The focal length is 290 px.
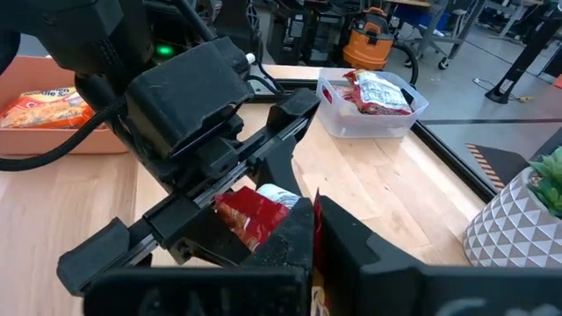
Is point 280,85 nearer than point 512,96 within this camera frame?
Yes

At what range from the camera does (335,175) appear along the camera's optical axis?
458 mm

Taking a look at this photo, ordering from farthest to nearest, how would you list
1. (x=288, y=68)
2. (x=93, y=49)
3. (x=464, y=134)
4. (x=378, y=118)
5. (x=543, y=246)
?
(x=464, y=134), (x=288, y=68), (x=378, y=118), (x=543, y=246), (x=93, y=49)

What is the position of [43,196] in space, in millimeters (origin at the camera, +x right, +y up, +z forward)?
(-282, -44, 333)

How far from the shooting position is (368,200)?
1.405 ft

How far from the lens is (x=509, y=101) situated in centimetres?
322.6

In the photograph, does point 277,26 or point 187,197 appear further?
point 277,26

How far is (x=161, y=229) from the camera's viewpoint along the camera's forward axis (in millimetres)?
141

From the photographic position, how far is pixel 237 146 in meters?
0.180

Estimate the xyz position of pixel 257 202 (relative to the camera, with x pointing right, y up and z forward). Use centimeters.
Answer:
(-1.2, -2.1, 14.2)

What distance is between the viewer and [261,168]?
18.2 centimetres

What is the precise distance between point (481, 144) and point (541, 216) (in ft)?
8.267

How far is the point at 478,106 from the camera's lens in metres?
2.963

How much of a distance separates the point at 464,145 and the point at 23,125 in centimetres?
266.6

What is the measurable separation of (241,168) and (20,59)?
1.407ft

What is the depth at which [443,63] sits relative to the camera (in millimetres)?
3569

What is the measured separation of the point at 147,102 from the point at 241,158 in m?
0.074

